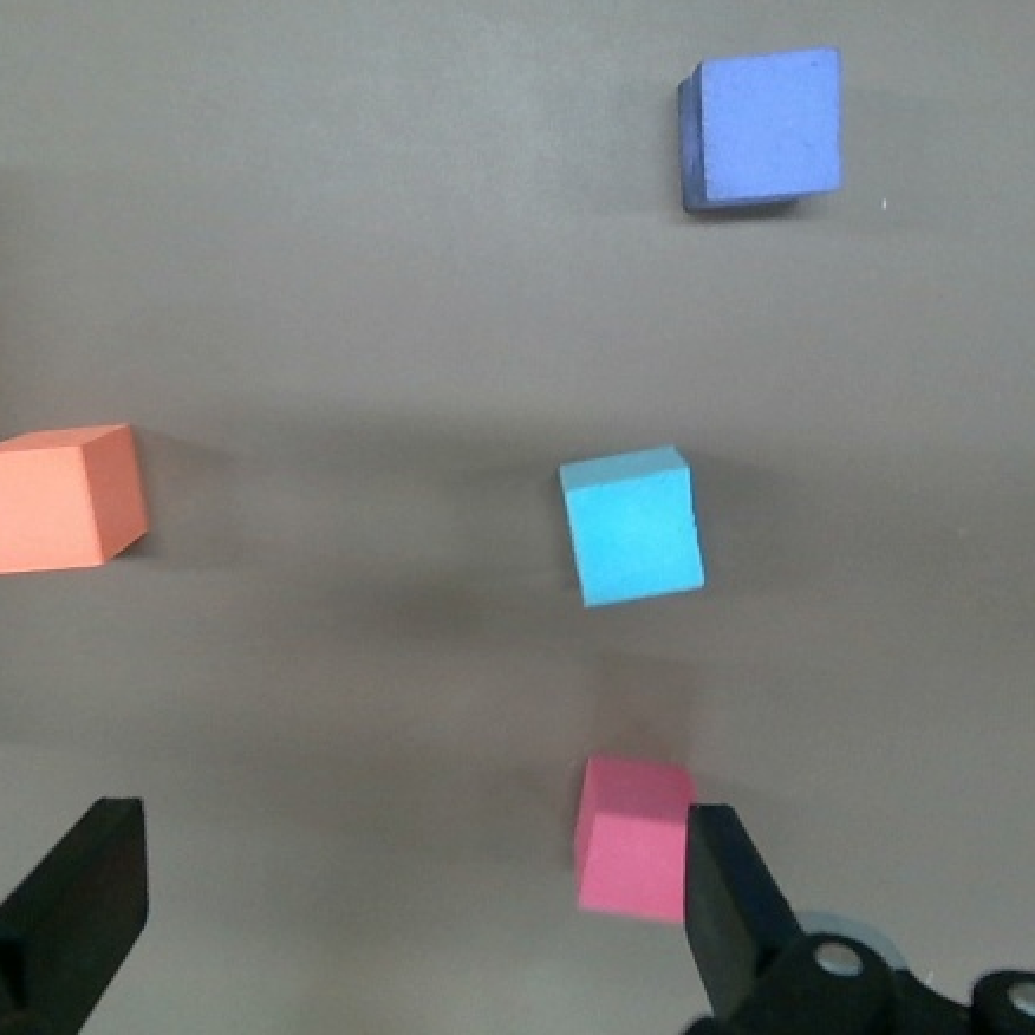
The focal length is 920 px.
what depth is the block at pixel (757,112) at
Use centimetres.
~38.7 centimetres
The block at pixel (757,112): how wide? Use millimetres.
~68 millimetres
